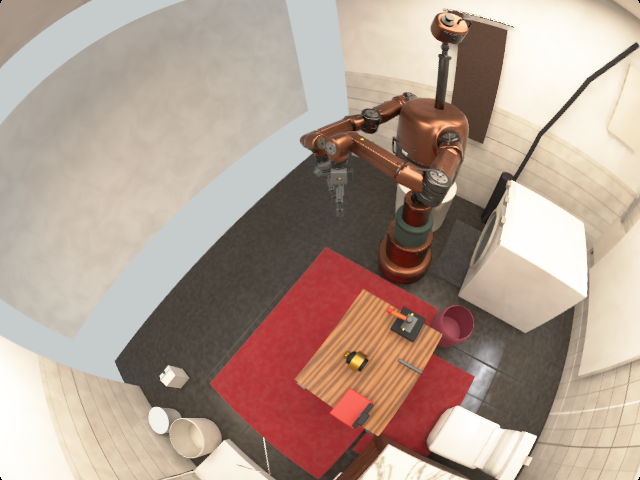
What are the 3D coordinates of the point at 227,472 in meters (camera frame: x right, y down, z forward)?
(-0.750, 1.884, 1.184)

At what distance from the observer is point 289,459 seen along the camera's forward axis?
1318mm

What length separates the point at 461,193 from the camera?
252.0cm

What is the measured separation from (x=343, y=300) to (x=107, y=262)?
319.9cm

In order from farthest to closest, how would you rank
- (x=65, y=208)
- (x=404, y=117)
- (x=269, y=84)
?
(x=269, y=84), (x=65, y=208), (x=404, y=117)

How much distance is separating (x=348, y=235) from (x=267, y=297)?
102.9 centimetres

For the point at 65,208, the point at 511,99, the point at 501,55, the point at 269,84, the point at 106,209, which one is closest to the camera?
the point at 501,55

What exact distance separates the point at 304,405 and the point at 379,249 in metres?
1.480

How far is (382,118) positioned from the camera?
42.03 inches

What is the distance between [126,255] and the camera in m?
2.659

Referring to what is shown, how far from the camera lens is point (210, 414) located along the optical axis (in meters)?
1.574

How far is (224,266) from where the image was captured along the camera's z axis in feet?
8.114

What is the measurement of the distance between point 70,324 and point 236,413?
3040mm

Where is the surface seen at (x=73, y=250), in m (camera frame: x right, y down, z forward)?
(-3.152, 0.134, 1.904)

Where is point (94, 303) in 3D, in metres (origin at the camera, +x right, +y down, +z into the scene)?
(-3.344, 0.942, 2.351)

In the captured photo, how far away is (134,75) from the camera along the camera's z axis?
5.613ft

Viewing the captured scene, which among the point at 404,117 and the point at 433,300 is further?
the point at 433,300

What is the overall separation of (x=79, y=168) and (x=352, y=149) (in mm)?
3042

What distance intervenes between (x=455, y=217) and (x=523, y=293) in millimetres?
1282

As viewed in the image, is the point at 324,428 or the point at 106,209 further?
the point at 106,209

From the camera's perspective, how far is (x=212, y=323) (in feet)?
6.891

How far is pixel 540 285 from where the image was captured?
44.96 inches

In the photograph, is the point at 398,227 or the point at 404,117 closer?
the point at 404,117
